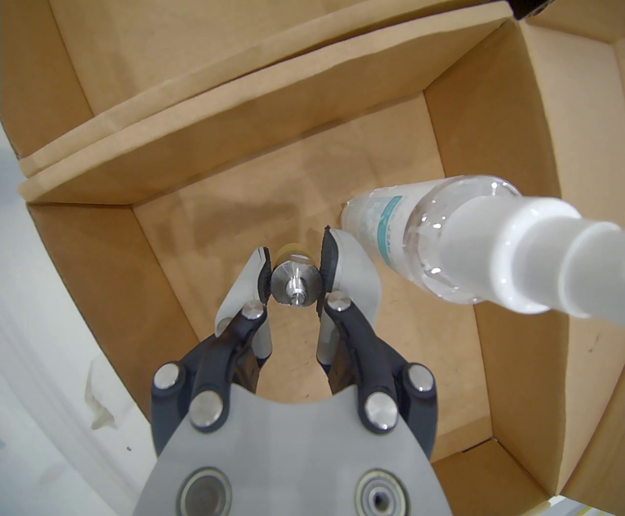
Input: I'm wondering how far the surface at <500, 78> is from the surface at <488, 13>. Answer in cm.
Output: 2.9 cm
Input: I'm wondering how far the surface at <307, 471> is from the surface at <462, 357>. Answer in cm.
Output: 19.7 cm
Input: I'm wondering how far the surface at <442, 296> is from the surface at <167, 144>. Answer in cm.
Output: 11.4 cm
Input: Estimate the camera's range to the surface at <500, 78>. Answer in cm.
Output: 9.7 cm
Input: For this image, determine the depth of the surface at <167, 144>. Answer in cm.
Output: 9.2 cm
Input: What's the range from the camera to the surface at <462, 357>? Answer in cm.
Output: 18.8 cm
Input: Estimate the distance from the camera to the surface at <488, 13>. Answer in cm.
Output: 7.9 cm
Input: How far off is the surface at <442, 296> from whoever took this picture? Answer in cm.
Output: 6.9 cm
